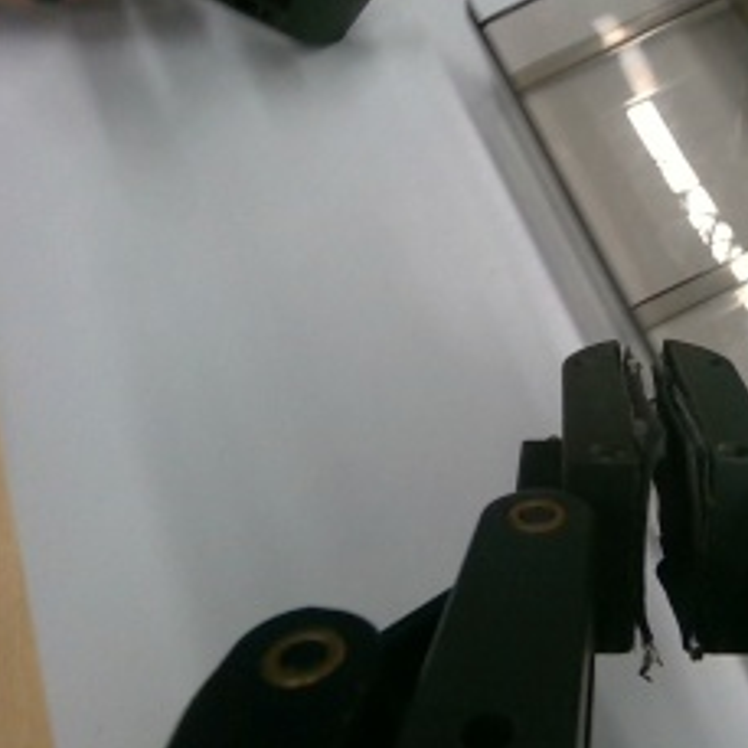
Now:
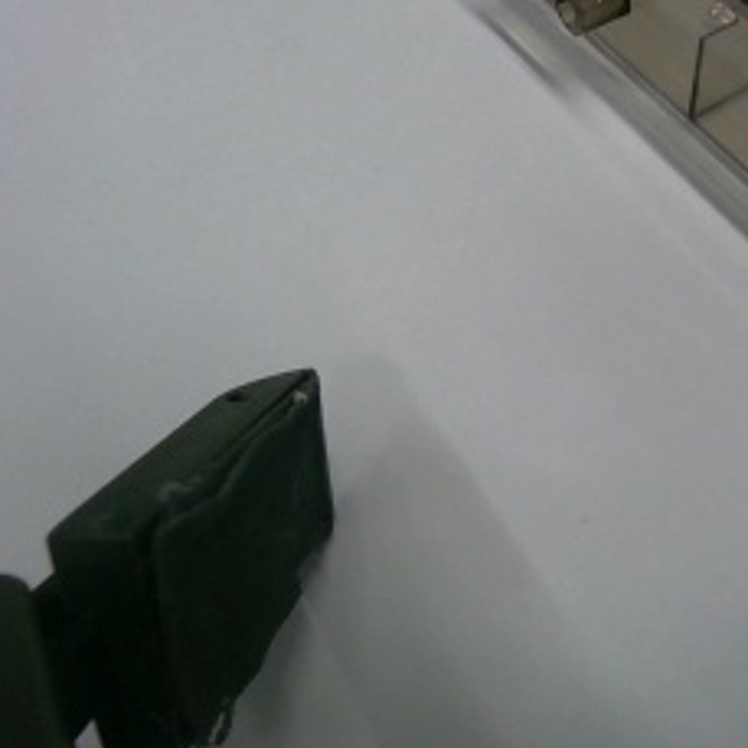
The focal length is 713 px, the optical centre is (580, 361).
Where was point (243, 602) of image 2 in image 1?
on the gripper
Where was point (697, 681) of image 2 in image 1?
out of view
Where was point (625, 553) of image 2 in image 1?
out of view
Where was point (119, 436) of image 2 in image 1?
out of view
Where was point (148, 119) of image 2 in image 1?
[308, 533]
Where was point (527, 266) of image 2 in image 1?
out of view
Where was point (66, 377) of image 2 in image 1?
out of view
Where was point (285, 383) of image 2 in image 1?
on the gripper
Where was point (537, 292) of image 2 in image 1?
out of view
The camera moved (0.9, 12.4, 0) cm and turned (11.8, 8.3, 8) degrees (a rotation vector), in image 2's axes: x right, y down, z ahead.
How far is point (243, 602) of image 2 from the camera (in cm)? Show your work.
Match in image 1: it moves with the camera, so can't triangulate
Estimated depth ~ 6.7 cm
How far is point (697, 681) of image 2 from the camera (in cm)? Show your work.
Match in image 1: out of view, so can't triangulate
Estimated depth ~ 9.0 cm
